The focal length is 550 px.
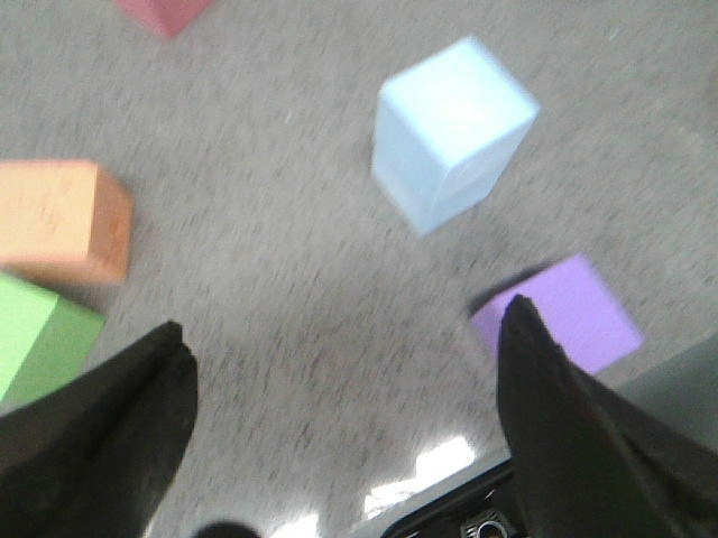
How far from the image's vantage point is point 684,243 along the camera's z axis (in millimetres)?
381

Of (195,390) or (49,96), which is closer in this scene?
(195,390)

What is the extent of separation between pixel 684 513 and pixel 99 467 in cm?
7.5

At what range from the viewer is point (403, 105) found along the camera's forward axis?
27.8 cm

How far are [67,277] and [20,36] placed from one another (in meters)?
0.21

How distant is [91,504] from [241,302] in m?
0.29

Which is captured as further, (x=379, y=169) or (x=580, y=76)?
(x=580, y=76)

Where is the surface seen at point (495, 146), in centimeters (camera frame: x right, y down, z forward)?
(7.0, -5.1, 28.6)

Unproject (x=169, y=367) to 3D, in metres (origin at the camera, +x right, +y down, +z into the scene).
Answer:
(-0.033, 0.022, 0.097)

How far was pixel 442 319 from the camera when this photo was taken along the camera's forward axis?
360 mm

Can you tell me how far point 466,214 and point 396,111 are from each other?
0.411 feet

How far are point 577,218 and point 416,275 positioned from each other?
0.12 m

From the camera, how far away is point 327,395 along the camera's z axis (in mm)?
343

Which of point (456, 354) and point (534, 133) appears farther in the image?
point (534, 133)

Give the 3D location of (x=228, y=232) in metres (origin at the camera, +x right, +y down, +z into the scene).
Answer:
(-0.090, -0.008, 0.376)

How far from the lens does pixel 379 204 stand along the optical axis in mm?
385

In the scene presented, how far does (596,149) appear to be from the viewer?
1.322 ft

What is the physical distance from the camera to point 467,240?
14.88 inches

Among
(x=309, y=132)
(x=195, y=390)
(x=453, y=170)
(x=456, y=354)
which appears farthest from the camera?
(x=309, y=132)

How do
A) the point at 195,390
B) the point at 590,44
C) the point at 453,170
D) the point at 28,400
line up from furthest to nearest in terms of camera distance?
1. the point at 590,44
2. the point at 28,400
3. the point at 453,170
4. the point at 195,390

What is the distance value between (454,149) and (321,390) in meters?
0.17

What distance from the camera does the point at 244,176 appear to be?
0.39 m

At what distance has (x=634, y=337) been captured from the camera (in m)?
0.30
